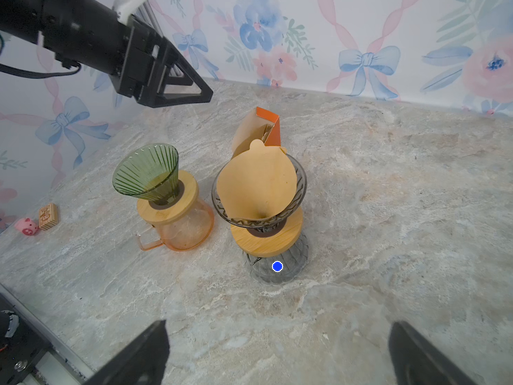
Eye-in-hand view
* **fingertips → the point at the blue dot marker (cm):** 25.0
